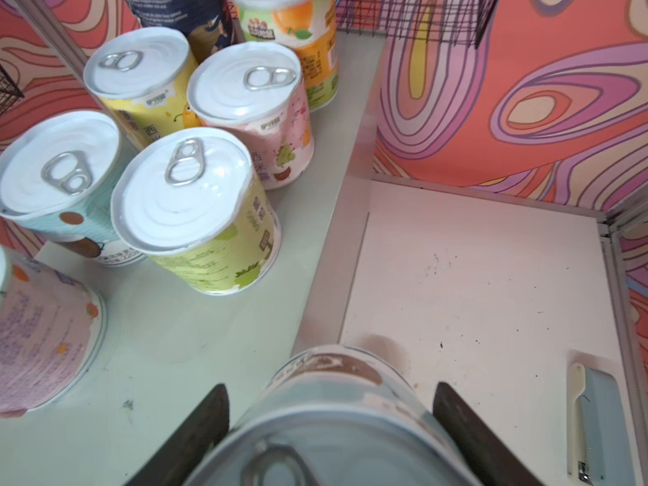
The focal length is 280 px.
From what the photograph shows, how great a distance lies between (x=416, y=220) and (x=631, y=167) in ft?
1.239

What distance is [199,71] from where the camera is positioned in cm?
18.8

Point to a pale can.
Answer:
[333,426]

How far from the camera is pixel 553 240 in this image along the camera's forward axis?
1.795 feet

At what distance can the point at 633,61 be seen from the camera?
1.230 ft

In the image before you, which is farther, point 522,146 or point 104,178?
point 522,146

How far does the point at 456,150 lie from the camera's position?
57.1 centimetres

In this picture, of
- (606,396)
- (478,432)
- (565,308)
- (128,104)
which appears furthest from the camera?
(565,308)

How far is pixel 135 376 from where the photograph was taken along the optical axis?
167 mm

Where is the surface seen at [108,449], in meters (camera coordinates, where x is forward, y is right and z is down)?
(0.152, -0.116, 0.105)

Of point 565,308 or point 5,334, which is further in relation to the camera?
point 565,308

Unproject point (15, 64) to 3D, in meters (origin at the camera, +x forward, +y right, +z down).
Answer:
(0.551, -0.609, -0.330)

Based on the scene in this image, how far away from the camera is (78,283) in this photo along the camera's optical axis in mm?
179

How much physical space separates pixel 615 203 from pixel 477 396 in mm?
482

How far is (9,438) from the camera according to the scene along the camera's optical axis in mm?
159

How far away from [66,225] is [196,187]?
0.263 ft

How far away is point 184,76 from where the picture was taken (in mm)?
197

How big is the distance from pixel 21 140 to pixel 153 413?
0.575 feet
